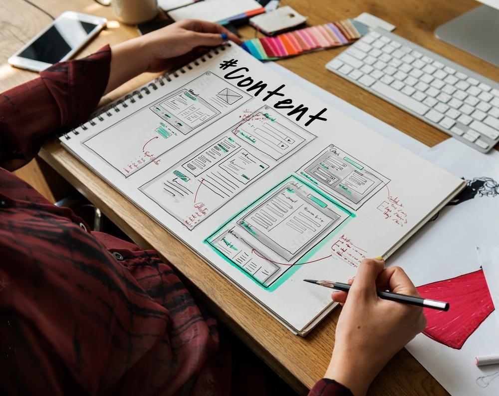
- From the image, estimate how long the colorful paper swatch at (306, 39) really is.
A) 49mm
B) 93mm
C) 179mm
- C
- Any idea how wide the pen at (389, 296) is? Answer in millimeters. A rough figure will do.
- 7mm
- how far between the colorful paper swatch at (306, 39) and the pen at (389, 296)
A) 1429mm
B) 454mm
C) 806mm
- B
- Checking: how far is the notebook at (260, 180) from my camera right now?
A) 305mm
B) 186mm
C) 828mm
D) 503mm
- C
